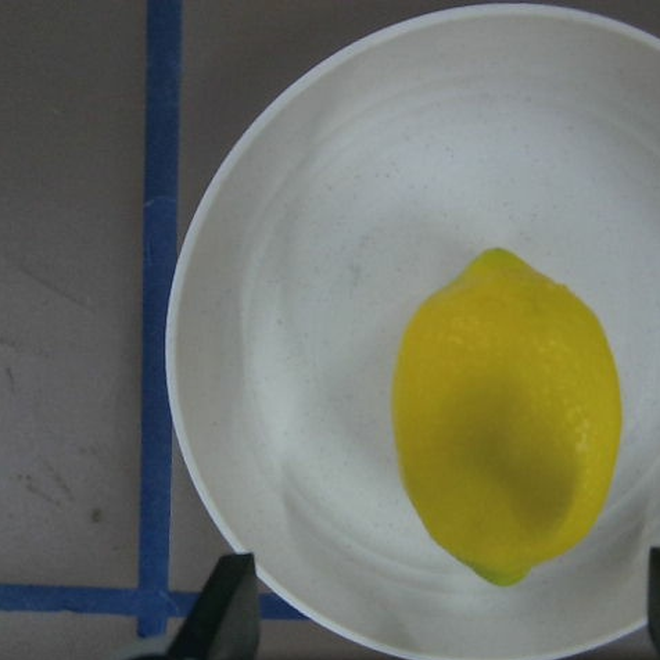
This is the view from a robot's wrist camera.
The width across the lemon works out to 65 mm.
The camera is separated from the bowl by 199 mm.
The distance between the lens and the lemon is 154 mm.
